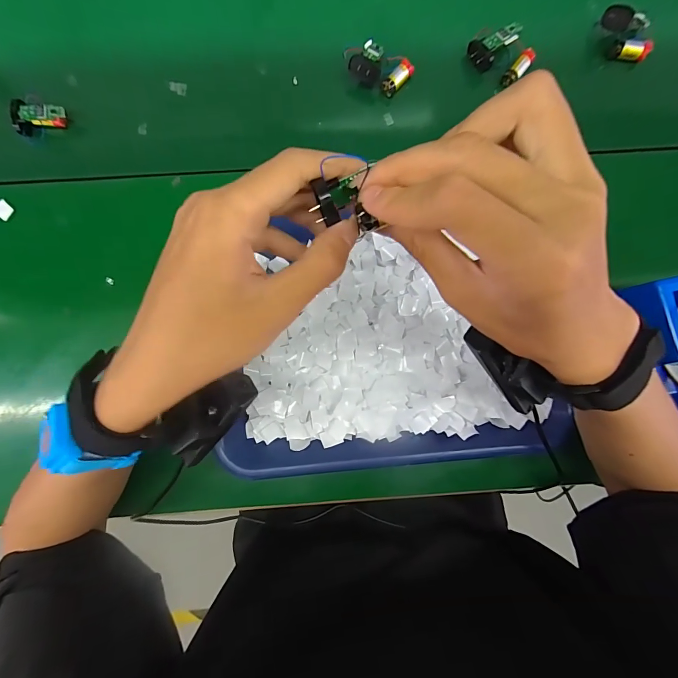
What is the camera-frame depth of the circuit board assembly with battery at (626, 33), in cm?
37.4
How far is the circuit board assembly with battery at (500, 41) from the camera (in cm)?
38.2
